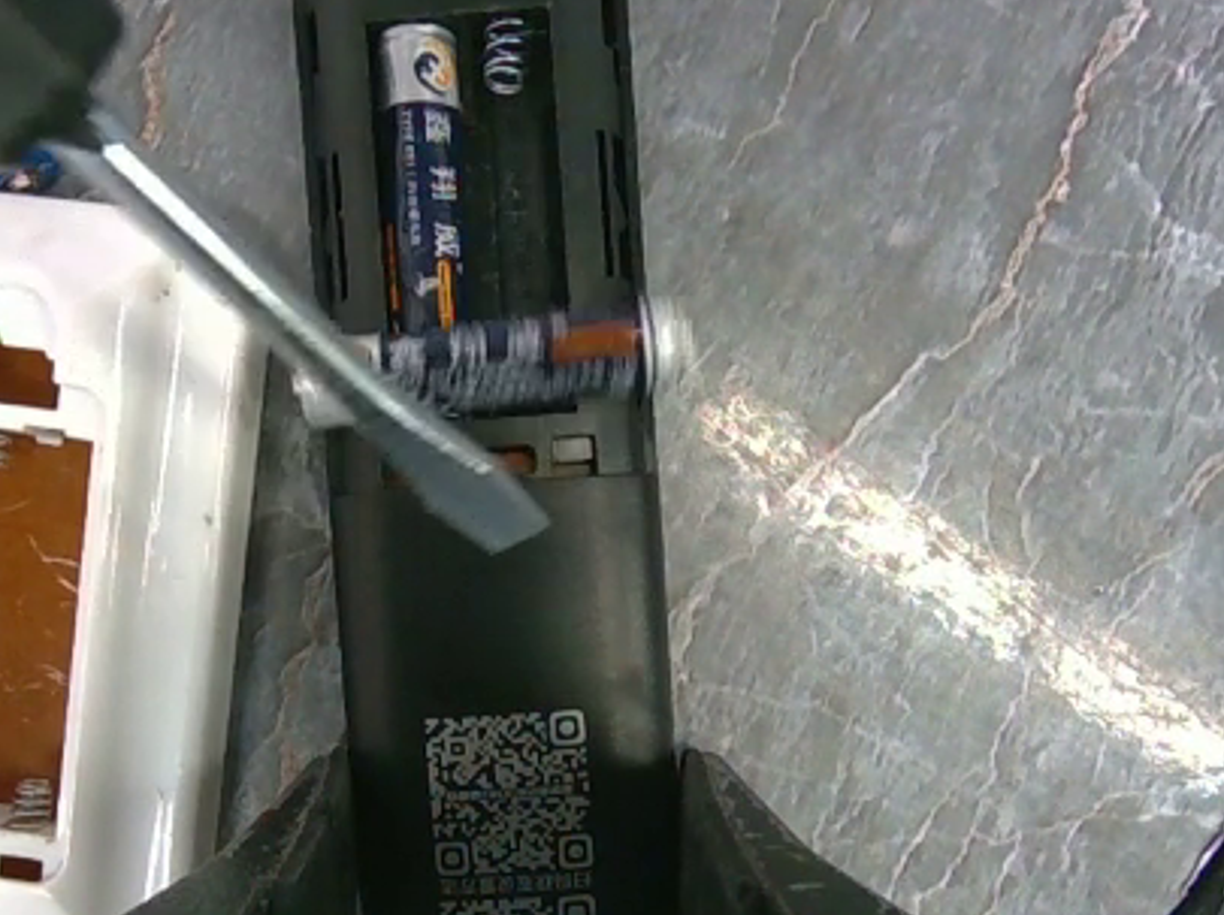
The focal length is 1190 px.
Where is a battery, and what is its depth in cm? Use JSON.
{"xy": [418, 52], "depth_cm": 13.4}
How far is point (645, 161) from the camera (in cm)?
14.8
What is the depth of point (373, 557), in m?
0.137
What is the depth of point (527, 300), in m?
0.136
